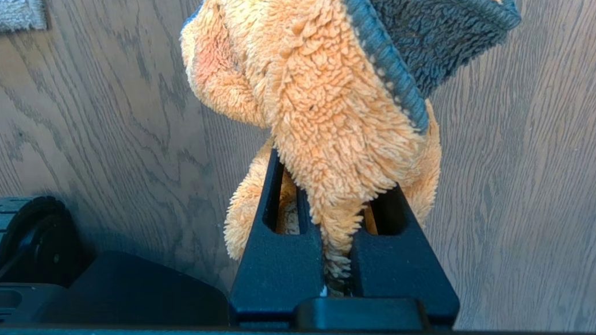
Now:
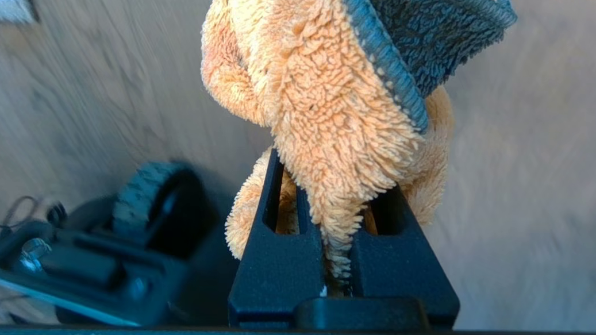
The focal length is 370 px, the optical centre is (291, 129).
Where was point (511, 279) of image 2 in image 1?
[579, 232]
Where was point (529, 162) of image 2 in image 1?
[593, 101]
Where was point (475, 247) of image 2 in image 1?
[547, 205]
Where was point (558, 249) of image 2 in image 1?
out of view
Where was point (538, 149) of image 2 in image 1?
out of view
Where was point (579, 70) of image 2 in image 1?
out of view
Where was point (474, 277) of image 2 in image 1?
[545, 241]
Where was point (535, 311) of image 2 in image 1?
out of view
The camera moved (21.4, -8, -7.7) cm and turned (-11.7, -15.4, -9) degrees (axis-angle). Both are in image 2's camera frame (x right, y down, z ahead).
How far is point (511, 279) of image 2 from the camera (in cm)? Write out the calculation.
Same point in image 1: (579, 232)
Lens distortion: too large to triangulate
Estimated depth ~ 49.2 cm
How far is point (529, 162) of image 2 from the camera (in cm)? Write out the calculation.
Same point in image 1: (593, 101)
Lens distortion: too large to triangulate
Estimated depth ~ 39.0 cm
